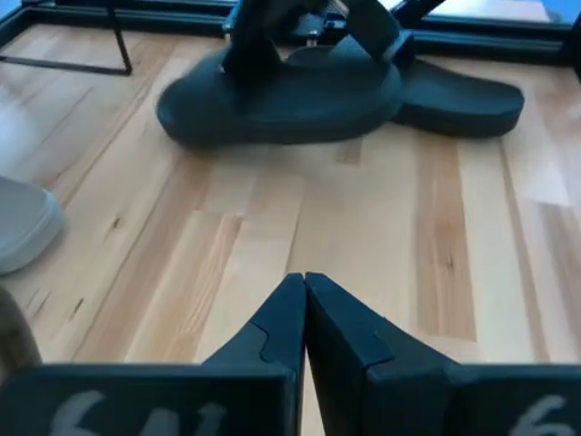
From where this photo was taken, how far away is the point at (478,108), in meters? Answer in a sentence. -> From where the picture was taken, the point at (478,108) is about 0.382 m away.
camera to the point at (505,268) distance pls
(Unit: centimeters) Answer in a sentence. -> The distance from the camera to the point at (505,268) is 29.9 cm.
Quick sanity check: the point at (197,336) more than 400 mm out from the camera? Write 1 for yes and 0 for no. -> 0
